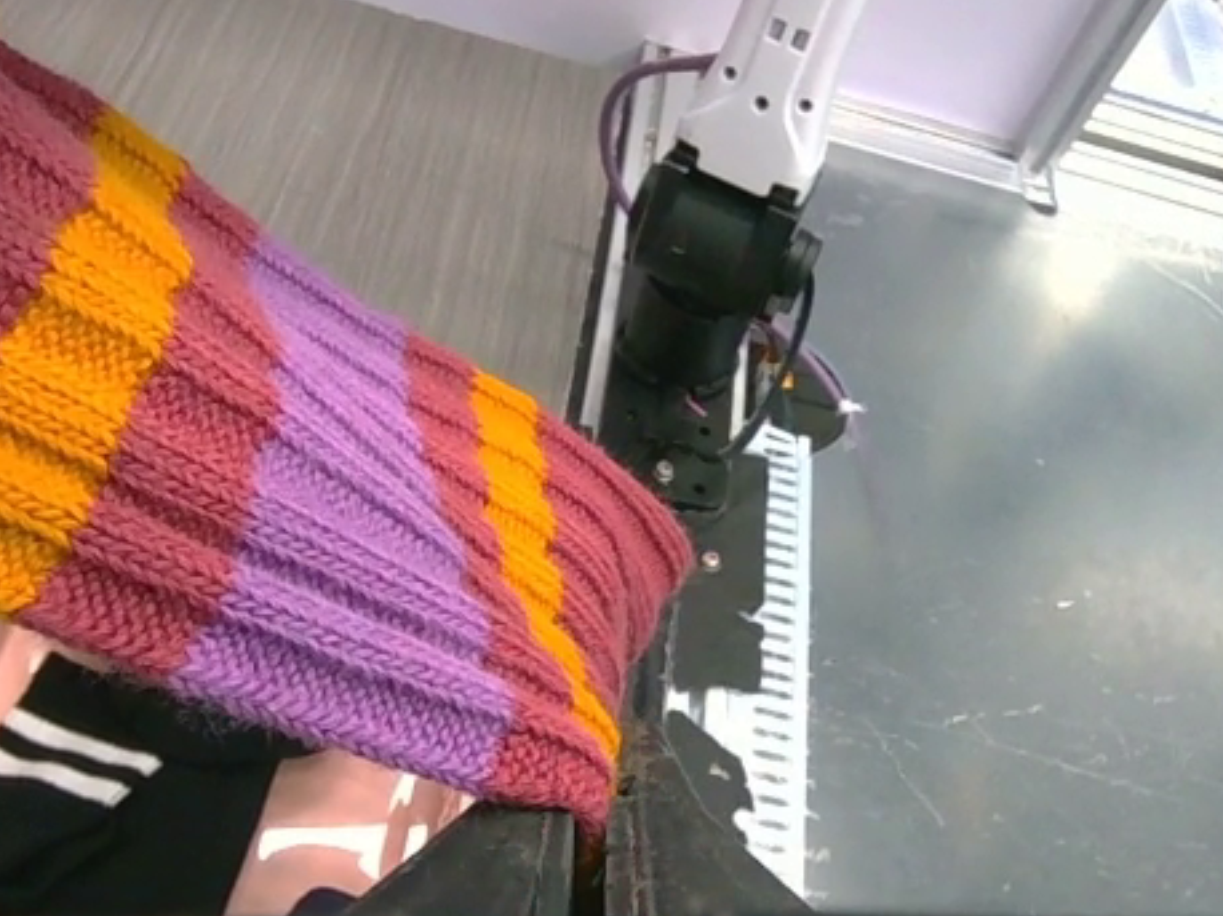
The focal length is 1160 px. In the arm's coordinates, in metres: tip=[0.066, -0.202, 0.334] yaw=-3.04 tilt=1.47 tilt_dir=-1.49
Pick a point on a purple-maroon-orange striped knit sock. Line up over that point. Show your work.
Purple-maroon-orange striped knit sock: pixel (142, 452)
Where the gripper would land: (586, 732)
Error right in the picture ~ -0.050 m
Error up in the picture ~ -0.003 m
Picture right, in the arm's axes = (cos(yaw), sin(yaw)) = (cos(-3.04), sin(-3.04)) = (-0.995, -0.101)
Picture up, in the arm's axes = (-sin(yaw), cos(yaw)) = (0.101, -0.995)
Move = error right * picture right + error up * picture up = -0.050 * (-0.995, -0.101) + (-0.003) * (0.101, -0.995) = (0.049, 0.008) m
Goal = tip + move = (0.066, -0.202) + (0.049, 0.008) = (0.115, -0.194) m
Distance to move = sqrt(0.049**2 + 0.008**2) = 0.050 m
Lined up before moving (within 0.02 m)? 0.050 >= 0.02, so no
